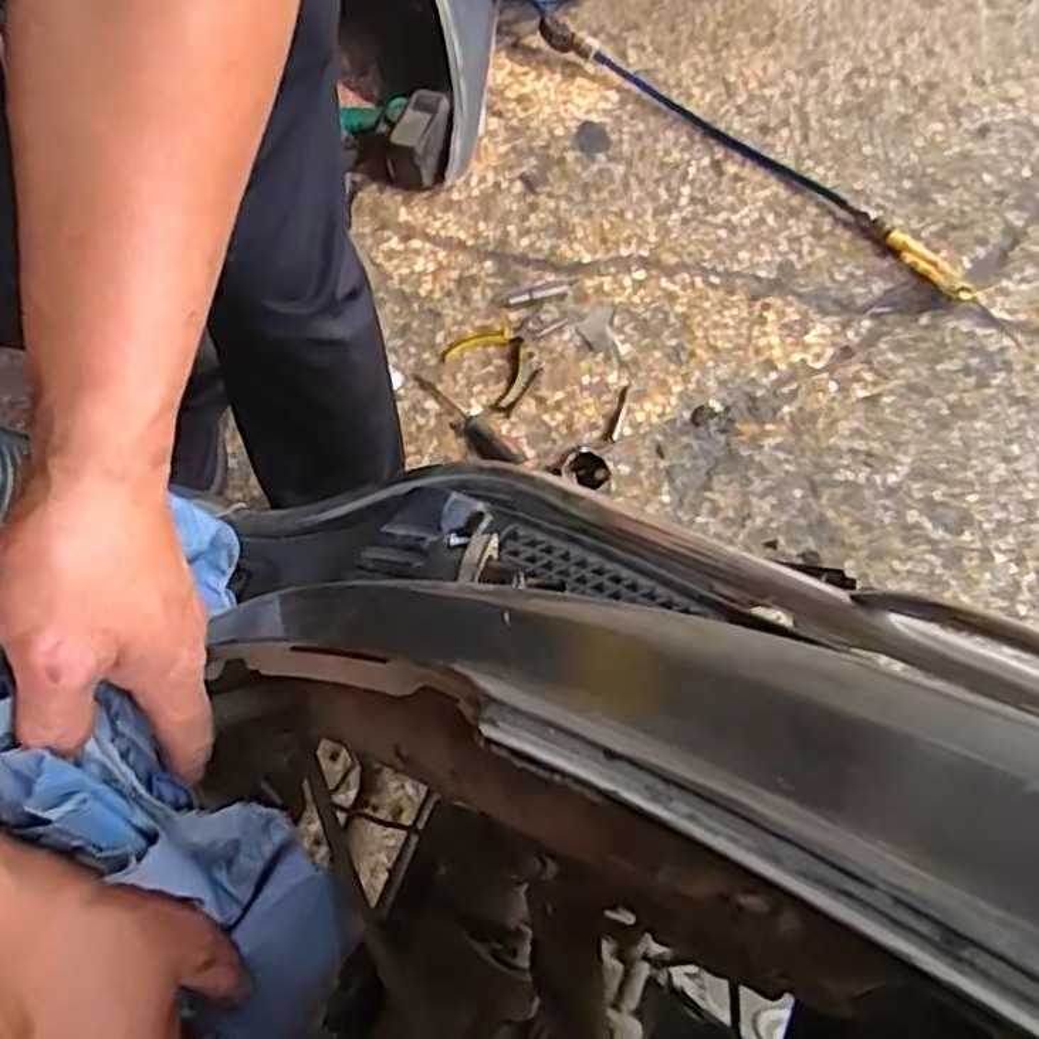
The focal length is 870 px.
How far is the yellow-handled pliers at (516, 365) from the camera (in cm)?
105.1
